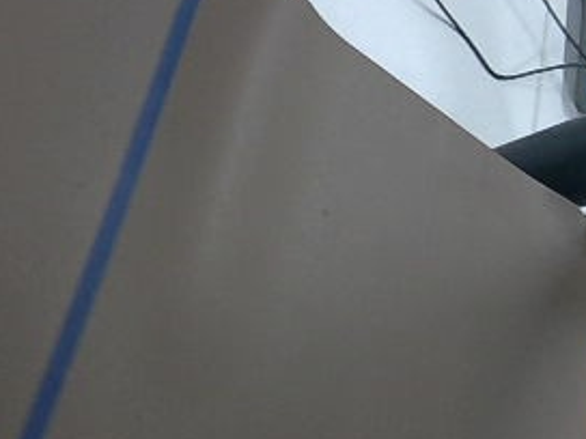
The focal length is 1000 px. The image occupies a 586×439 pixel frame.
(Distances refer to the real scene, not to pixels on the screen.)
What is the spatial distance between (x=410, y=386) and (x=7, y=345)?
241 mm

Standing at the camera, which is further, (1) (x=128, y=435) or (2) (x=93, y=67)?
(2) (x=93, y=67)

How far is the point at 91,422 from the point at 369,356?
6.89 inches

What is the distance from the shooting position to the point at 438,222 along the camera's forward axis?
24.69 inches

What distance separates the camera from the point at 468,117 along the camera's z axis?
0.85 metres

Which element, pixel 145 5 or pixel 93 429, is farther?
pixel 145 5

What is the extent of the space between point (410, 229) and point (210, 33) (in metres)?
0.17

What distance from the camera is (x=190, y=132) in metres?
0.52

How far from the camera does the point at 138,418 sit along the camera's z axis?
1.513 feet

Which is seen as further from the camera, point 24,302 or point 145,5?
point 145,5

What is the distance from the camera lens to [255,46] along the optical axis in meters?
0.56

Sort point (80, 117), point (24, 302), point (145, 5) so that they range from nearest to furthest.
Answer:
point (24, 302) < point (80, 117) < point (145, 5)

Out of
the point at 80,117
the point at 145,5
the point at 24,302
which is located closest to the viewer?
the point at 24,302

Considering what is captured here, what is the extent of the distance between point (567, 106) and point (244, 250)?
20.93 inches

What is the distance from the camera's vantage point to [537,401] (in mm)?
649

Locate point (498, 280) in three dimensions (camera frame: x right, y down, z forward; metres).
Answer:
(0.135, 0.040, 0.651)

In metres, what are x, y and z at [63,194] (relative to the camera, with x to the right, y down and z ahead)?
(-0.104, -0.011, 0.465)

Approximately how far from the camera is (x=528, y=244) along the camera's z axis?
2.234 feet

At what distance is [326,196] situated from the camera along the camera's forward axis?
0.57 metres

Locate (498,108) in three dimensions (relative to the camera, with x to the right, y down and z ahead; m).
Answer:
(0.183, -0.099, 0.879)

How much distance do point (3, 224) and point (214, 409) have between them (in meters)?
0.13

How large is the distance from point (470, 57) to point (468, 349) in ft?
1.13

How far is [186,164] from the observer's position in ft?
1.68
